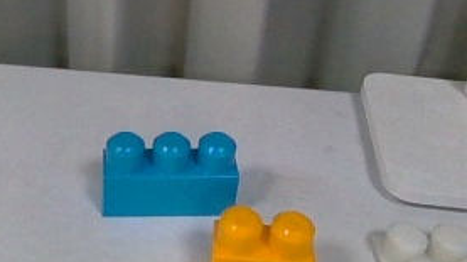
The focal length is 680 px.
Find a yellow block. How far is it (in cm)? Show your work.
Position in the image: (263, 254)
Opposite edges: (211, 249), (316, 260)
Size in the image = sqrt((316 - 211)^2 + (260 - 249)^2) = 106 px
Physical size: about 6.6 cm
Distance = focal length * physical size / size in the image = 680 * 6.6 / 106 = 42.3 cm
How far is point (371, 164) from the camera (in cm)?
57.1
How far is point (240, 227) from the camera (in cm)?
41.4
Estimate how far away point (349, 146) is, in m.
0.590
